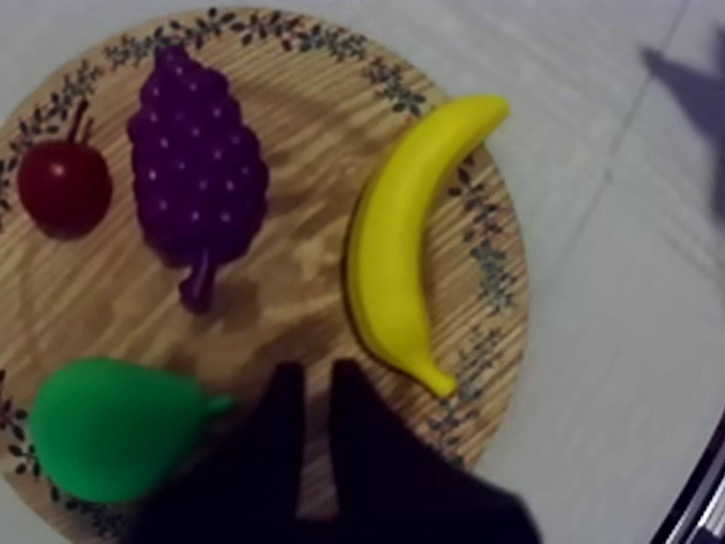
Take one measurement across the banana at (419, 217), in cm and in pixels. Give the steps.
True size: about 13.7 cm
Edge pixels: (392, 365), (441, 105)
Size in pixels = sqrt((441 - 392)^2 + (365 - 105)^2) = 265 px
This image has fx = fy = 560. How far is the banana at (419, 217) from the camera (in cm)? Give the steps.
Depth = focal length * true size / size in pixels = 560 * 13.7 / 265 = 29.0 cm
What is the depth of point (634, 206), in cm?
31.0
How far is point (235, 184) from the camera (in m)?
0.269
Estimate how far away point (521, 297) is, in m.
0.286
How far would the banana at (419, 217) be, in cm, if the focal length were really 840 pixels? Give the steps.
Depth = focal length * true size / size in pixels = 840 * 13.7 / 265 = 43.4 cm
